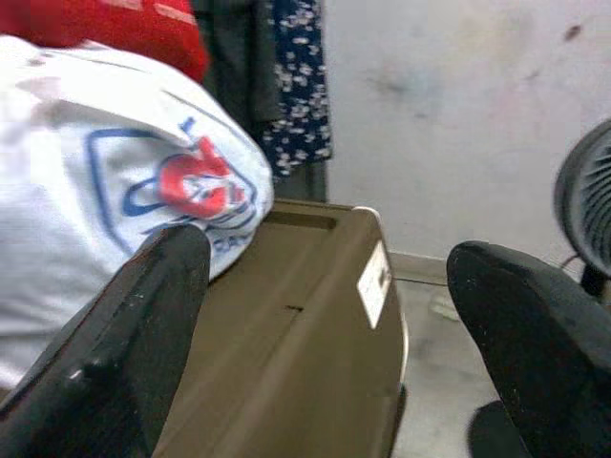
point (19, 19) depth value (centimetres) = 31.3
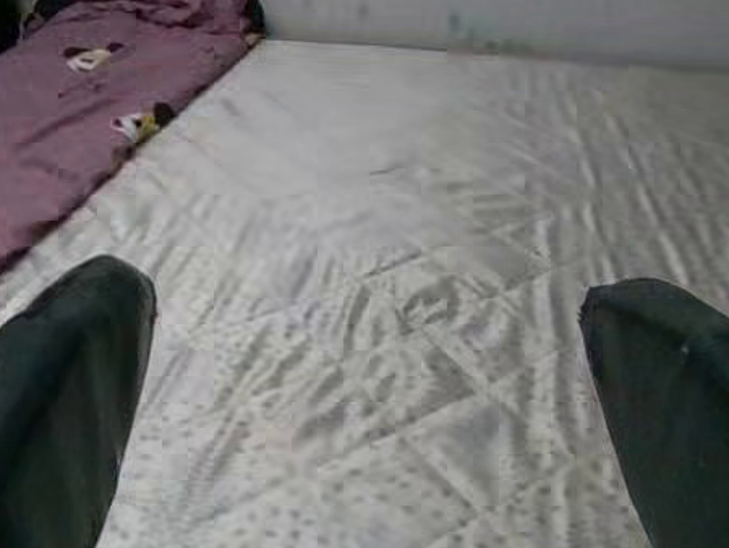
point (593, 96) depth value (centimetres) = 115.1
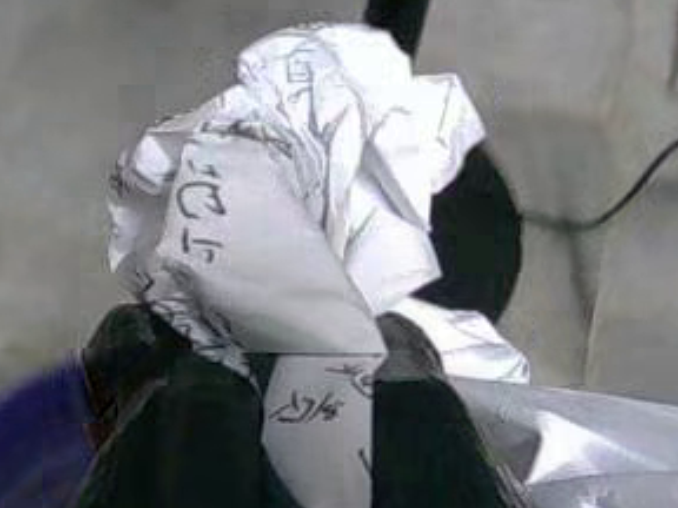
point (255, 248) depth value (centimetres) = 8.6
